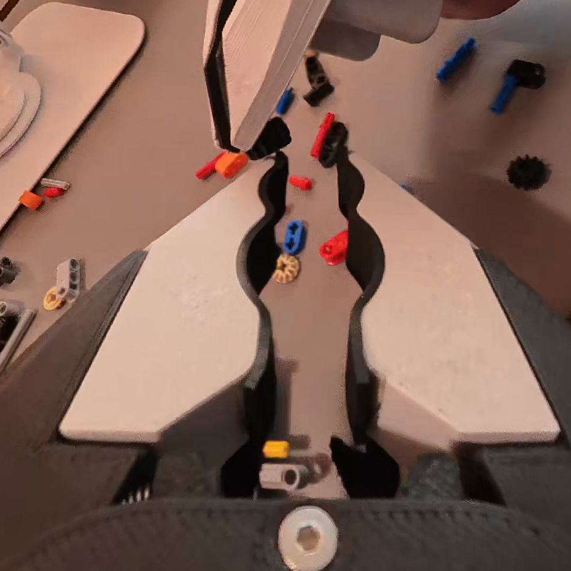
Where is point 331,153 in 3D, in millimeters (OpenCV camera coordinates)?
(22, -63, 214)

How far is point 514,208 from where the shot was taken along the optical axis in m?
0.17

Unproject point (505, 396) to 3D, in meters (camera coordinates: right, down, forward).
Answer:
(0.031, 0.015, 0.069)

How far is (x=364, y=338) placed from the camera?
3.07 inches

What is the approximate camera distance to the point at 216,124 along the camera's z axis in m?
0.12

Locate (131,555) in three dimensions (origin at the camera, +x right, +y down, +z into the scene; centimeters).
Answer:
(-1.5, 2.6, 5.4)

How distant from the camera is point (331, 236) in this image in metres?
0.21

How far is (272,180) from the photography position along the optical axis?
0.385ft

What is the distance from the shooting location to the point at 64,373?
7.6 cm

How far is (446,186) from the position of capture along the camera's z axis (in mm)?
190

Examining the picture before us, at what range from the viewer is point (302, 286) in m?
0.20

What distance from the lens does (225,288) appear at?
3.44 inches
